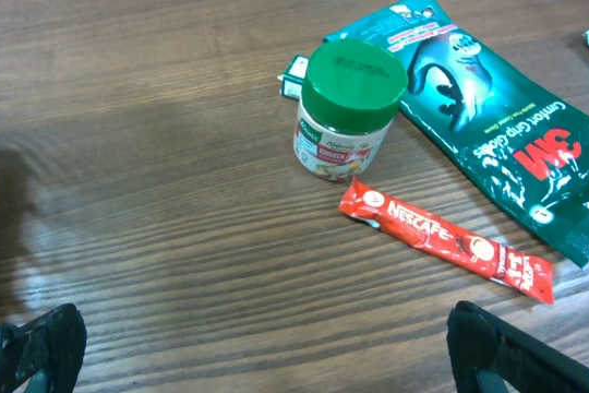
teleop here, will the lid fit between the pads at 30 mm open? no
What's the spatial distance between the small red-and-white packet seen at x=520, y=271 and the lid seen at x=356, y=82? approximately 172 mm
